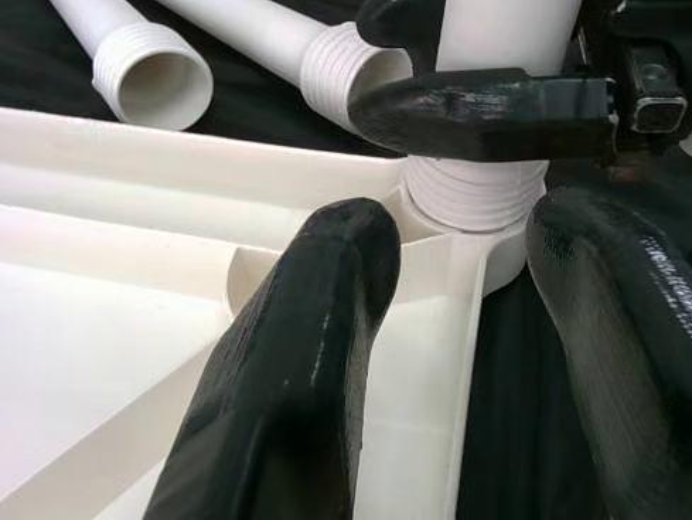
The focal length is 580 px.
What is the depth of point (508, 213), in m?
0.195
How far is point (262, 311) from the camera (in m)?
0.066
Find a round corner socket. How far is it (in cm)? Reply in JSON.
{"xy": [154, 81], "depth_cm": 30.6}
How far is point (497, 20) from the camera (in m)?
0.150
